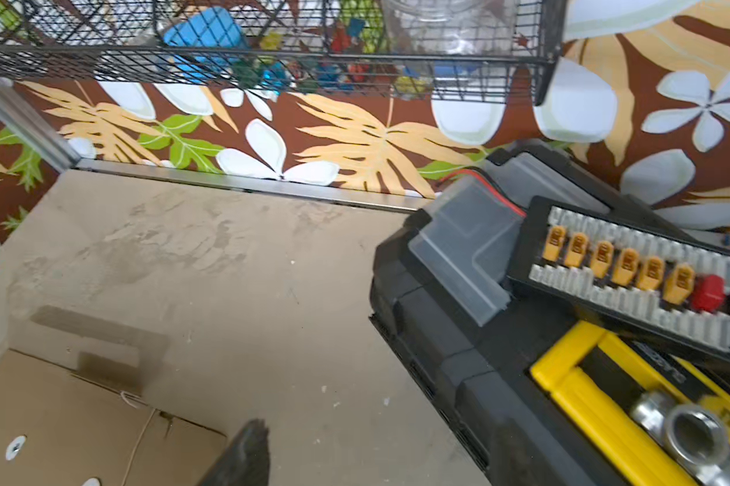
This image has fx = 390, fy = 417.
Identify whether the toolbox at (x=493, y=357) is left or right of the gripper in the image.
a. right b. left
Answer:
a
how far forward along the approach axis is the toolbox at (x=493, y=357) relative to the finger tips
a. 7 centimeters b. 12 centimeters
Answer:
b
